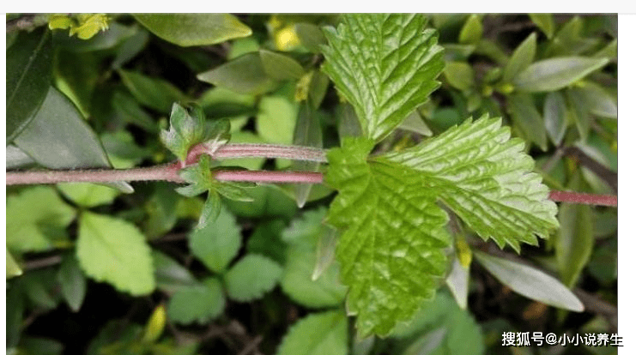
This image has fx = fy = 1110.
To fit around the pointed leaf near (384, 236), the fingers should spread 0.9 inches.
The longest side of the pointed leaf near (384, 236) is approximately 1.6 inches.
